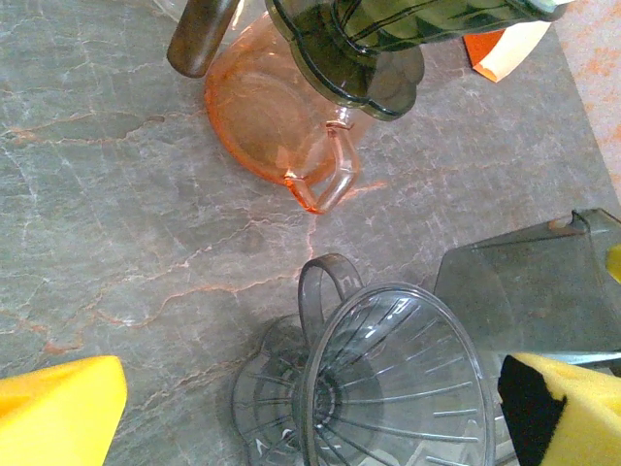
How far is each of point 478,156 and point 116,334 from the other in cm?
38.1

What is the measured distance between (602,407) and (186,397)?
169mm

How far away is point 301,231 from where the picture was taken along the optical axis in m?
0.25

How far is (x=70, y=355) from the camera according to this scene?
0.17 meters

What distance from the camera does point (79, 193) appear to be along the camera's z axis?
18.6 centimetres

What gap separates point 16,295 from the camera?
0.528ft

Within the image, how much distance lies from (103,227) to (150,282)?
0.04m

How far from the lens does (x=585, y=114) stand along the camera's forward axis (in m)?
0.65

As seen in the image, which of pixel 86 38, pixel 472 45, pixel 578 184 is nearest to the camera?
pixel 86 38

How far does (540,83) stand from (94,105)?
62.4 centimetres

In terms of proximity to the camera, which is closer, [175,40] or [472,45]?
[175,40]

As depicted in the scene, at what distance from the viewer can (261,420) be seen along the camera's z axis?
201 millimetres

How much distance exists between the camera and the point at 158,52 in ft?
0.77

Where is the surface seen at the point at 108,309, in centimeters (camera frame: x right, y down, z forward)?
(-9.3, 3.5, 17.8)

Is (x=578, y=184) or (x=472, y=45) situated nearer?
(x=472, y=45)

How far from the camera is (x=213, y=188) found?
0.23m

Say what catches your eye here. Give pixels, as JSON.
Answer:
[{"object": "clear dripper", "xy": [388, 379]}]

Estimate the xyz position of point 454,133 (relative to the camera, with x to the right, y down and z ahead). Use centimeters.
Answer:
(15.4, -10.4, 39.4)
